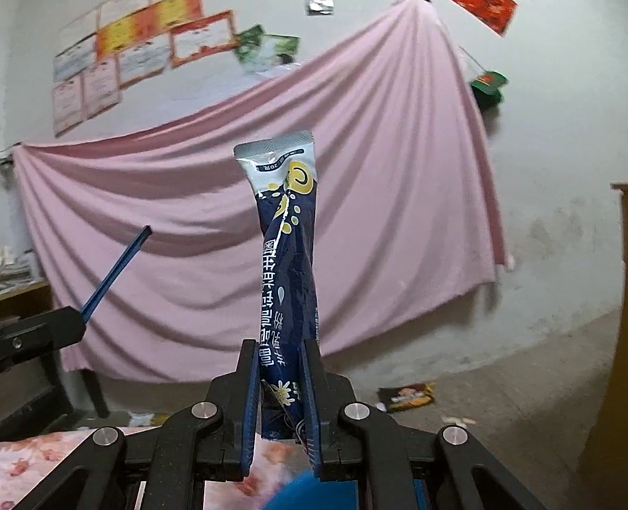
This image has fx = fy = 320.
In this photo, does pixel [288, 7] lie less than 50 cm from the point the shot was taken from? No
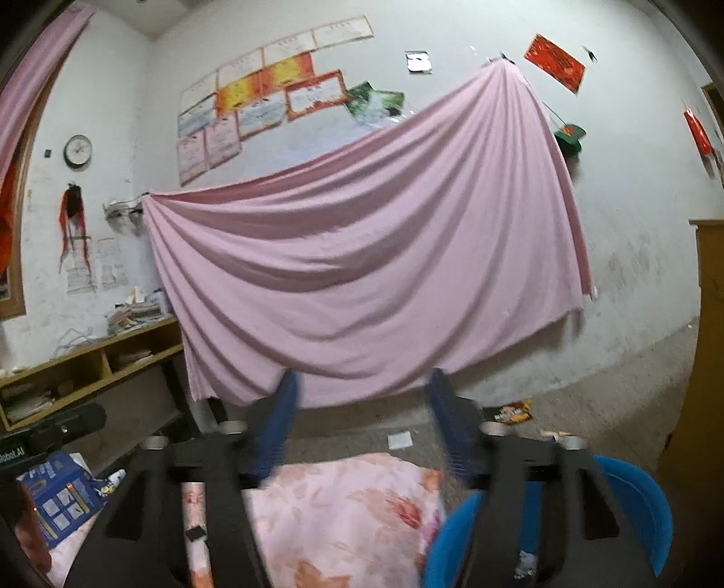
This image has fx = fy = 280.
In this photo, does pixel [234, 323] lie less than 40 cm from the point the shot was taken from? No
